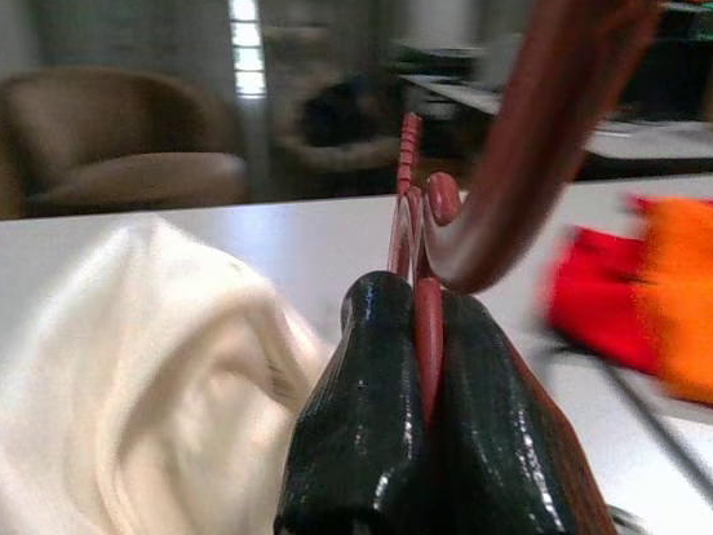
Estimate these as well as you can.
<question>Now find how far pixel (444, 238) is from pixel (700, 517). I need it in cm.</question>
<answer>21.6</answer>
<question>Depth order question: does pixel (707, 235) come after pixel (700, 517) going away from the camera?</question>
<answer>yes</answer>
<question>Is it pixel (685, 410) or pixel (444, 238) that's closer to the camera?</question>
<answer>pixel (444, 238)</answer>
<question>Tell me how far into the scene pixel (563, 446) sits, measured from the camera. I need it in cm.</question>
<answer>6.0</answer>
